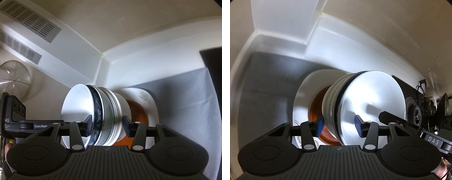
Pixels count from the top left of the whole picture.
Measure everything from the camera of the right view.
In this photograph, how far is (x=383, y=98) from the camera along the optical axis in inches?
6.45

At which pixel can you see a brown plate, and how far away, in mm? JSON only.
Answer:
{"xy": [317, 109], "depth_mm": 220}

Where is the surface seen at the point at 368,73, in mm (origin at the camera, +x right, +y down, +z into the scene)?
(41, -28, 141)

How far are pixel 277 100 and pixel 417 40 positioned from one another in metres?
0.51

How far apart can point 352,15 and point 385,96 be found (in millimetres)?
279

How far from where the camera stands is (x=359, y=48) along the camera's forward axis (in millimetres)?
365

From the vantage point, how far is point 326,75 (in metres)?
0.24

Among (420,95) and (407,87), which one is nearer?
(407,87)

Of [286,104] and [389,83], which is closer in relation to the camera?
[389,83]

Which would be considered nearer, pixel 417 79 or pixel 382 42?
pixel 382 42

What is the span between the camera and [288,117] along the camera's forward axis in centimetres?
21.2

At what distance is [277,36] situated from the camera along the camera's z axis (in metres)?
0.20

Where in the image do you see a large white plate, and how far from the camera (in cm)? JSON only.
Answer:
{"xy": [302, 100], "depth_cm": 20.8}

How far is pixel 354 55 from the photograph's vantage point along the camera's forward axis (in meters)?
0.34

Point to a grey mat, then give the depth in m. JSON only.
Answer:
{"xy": [264, 86], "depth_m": 0.196}

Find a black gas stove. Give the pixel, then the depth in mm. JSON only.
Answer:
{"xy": [416, 110], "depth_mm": 385}

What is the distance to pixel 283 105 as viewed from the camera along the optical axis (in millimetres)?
211

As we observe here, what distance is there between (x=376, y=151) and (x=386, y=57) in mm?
450

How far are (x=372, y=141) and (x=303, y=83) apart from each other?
0.600 ft

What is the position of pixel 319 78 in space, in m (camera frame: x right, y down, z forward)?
(-0.046, -0.034, 0.232)

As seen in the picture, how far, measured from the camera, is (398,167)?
0.132 feet
